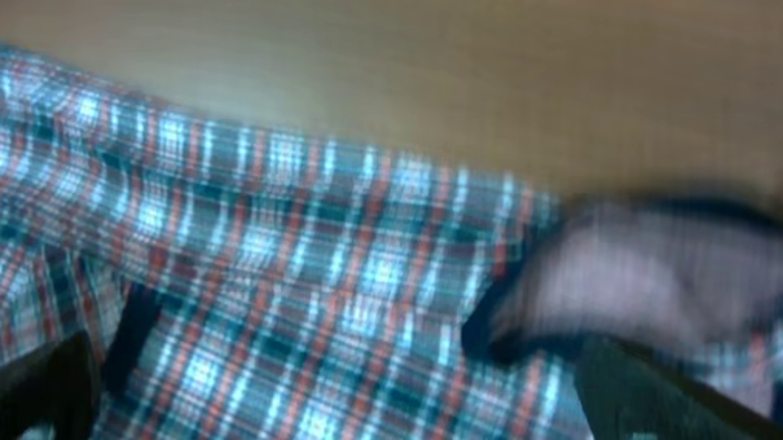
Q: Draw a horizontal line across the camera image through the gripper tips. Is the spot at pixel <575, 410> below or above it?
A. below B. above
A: A
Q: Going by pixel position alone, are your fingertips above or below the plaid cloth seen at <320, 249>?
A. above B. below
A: B
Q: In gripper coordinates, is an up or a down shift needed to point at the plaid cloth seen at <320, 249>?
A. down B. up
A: A
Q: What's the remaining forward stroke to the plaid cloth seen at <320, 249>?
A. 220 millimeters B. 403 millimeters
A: A
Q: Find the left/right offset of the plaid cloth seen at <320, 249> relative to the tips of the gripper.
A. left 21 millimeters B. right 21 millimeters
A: A
